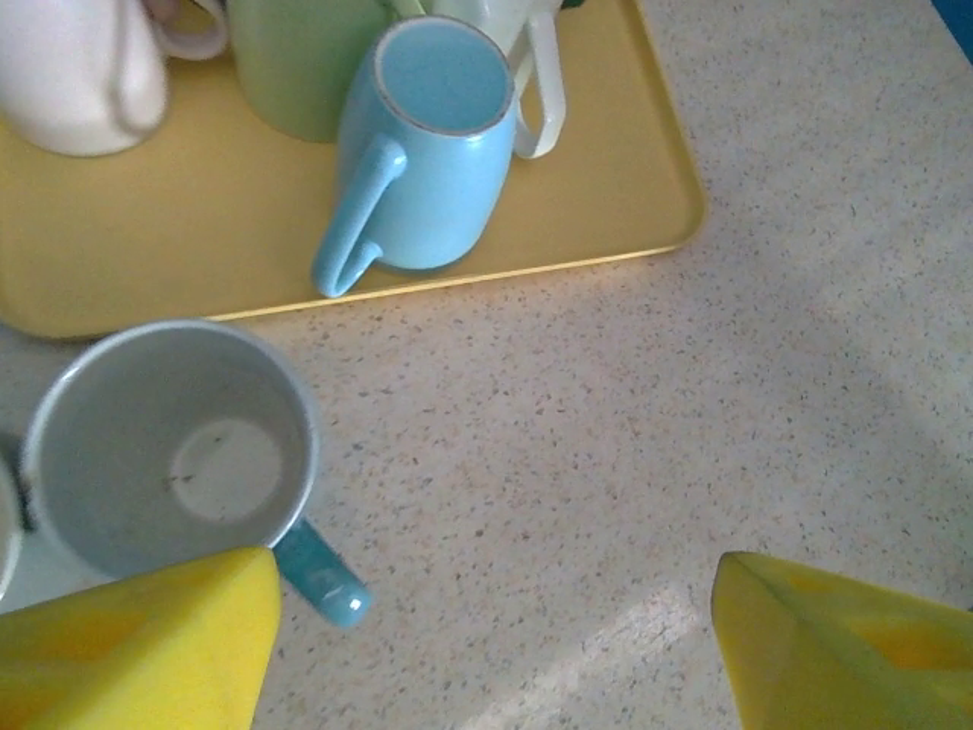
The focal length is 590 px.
- If this photo were mirrored top-to-bottom, would the light blue mug at (427, 128) appear on the right or left of the white mug at (82, 67)?
- right
- If this photo were flipped vertically, which side would the yellow tray at (201, 221) be on, left or right?
- left
- If the white mug at (82, 67) were knocked directly away from the light blue mug at (427, 128), would it slide toward the left or right edge of the picture?
- left
